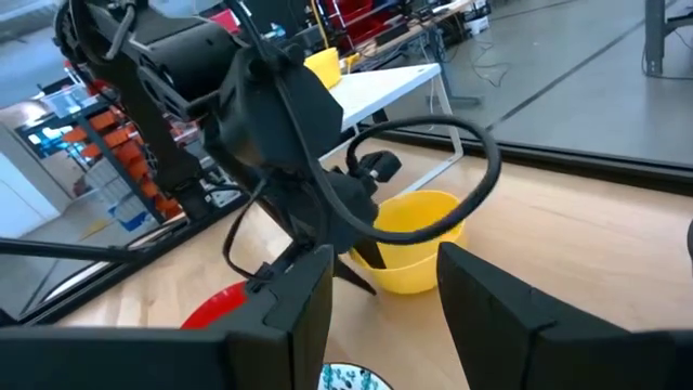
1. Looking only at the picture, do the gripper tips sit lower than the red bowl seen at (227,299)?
Nope.
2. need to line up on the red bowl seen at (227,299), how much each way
Roughly 5.5 inches to the left and 6.9 inches down.
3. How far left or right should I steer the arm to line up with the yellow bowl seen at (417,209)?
For the yellow bowl seen at (417,209): 2.5 inches to the right.
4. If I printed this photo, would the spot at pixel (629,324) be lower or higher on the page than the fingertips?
The spot at pixel (629,324) is lower in the photo.
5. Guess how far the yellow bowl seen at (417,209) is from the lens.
Estimated at 15.1 inches.
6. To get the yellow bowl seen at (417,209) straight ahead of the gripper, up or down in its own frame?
In the end effector's frame, the vertical direction toward the yellow bowl seen at (417,209) is down.
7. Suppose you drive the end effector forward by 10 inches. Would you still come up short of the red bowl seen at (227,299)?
nope
